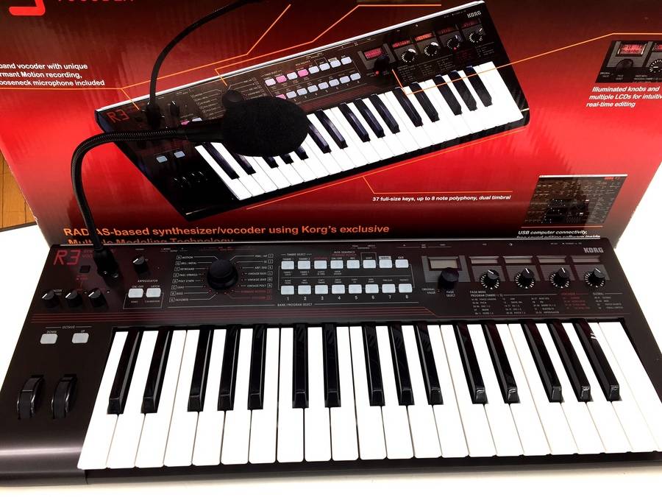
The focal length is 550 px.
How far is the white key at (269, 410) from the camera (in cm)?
52.0
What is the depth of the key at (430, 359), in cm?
53.5
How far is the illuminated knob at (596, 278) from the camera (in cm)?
60.0
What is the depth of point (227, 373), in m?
0.522
